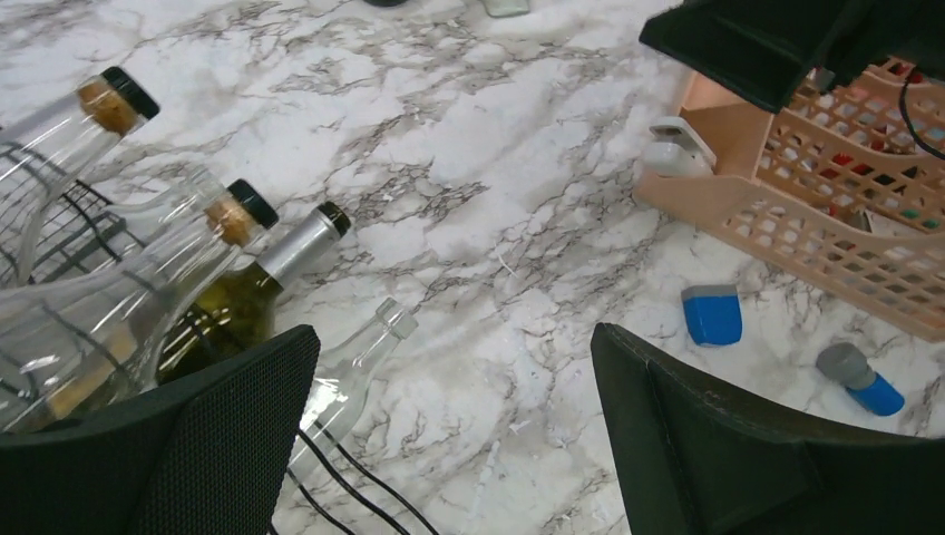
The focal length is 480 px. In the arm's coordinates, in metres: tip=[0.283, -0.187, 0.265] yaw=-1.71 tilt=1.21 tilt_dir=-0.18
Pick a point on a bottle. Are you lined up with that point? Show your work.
Bottle: at (231, 314)
Spot straight below the gripper: (425, 400)
Gap right in the image ≈ -0.131 m
Gap up in the image ≈ 0.047 m
Image right, in the arm's axes = (cos(yaw), sin(yaw)) = (cos(-1.71), sin(-1.71)) = (-0.139, -0.990)
Image up, in the arm's axes = (-sin(yaw), cos(yaw)) = (0.990, -0.139)
Move = gap right × image right + gap up × image up = -0.131 × (-0.139, -0.990) + 0.047 × (0.990, -0.139) = (0.065, 0.123) m
Target = tip + move = (0.283, -0.187) + (0.065, 0.123) = (0.348, -0.064) m
Distance to move = √(0.065² + 0.123²) = 0.139 m
Lined up (within 0.02 m)? 0.139 ≥ 0.02, so no
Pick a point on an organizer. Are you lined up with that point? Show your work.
Organizer: at (821, 161)
Spot straight below the gripper: (425, 400)
Gap right in the image ≈ 0.346 m
Gap up in the image ≈ 0.206 m
Image right, in the arm's axes = (cos(yaw), sin(yaw)) = (cos(-1.71), sin(-1.71)) = (-0.139, -0.990)
Image up, in the arm's axes = (-sin(yaw), cos(yaw)) = (0.990, -0.139)
Move = gap right × image right + gap up × image up = 0.346 × (-0.139, -0.990) + 0.206 × (0.990, -0.139) = (0.156, -0.371) m
Target = tip + move = (0.283, -0.187) + (0.156, -0.371) = (0.439, -0.558) m
Distance to move = √(0.156² + (-0.371)²) = 0.402 m
Lined up (within 0.02 m)? 0.402 ≥ 0.02, so no
